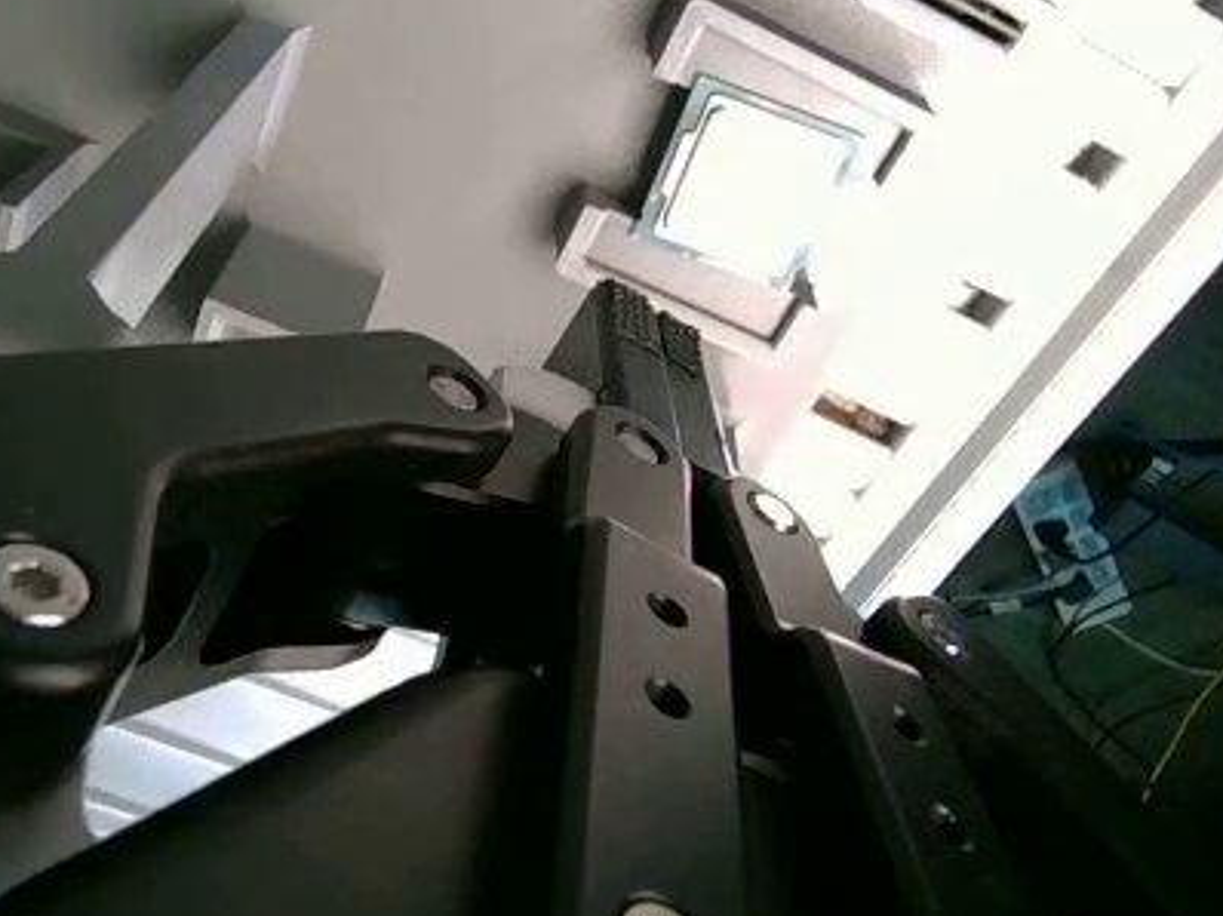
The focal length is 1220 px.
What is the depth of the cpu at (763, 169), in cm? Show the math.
Real size ≈ 3.6 cm
Edges: (721, 268), (789, 110)
Apparent size = √((789 − 721)² + (268 − 110)²) = 172 px
Depth = focal length × real size ÷ apparent size = 1220 × 3.6 ÷ 172 = 25.5 cm
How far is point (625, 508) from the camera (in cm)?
11.3
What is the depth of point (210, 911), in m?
0.064
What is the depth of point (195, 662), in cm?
10.2
